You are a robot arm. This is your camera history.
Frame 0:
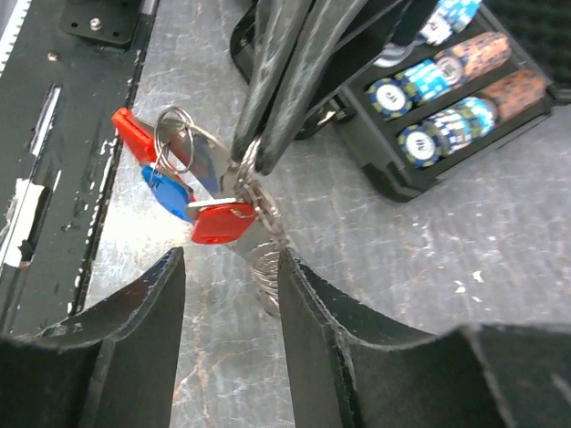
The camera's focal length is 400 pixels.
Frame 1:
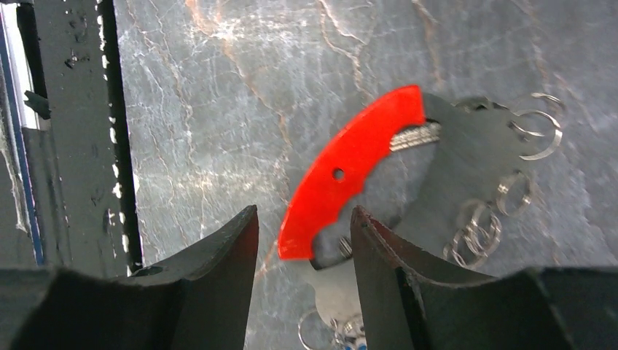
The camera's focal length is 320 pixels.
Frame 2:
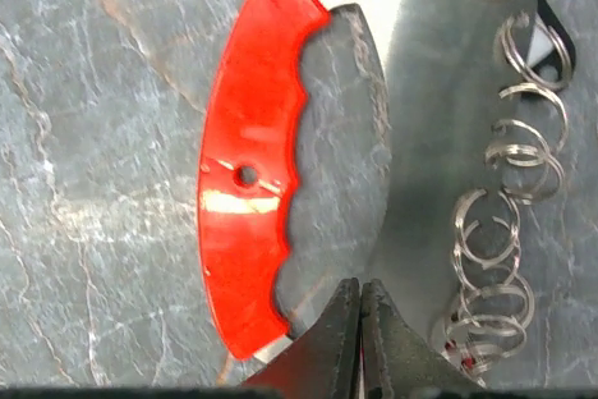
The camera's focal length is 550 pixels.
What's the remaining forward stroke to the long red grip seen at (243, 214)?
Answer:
About 2.7 cm.
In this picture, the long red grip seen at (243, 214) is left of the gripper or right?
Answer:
Left.
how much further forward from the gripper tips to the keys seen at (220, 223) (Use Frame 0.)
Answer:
About 1.4 cm.
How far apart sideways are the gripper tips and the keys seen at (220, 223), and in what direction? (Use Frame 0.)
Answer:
0.4 cm to the left.
